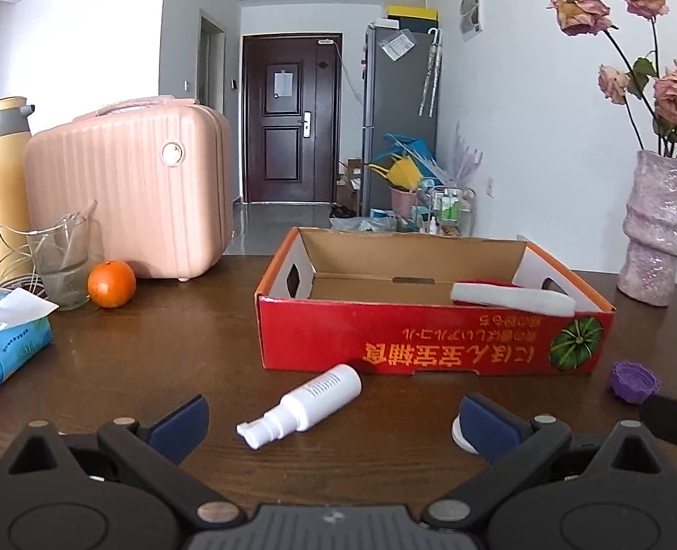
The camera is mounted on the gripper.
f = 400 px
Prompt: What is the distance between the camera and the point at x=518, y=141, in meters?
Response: 1.489

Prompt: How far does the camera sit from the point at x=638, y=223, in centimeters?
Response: 49.0

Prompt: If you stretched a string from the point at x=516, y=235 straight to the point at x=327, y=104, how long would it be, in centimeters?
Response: 352.1

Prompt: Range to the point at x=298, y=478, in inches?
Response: 8.8

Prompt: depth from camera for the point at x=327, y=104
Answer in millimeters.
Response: 4386

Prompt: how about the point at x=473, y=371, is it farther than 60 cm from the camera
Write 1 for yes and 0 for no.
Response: 0

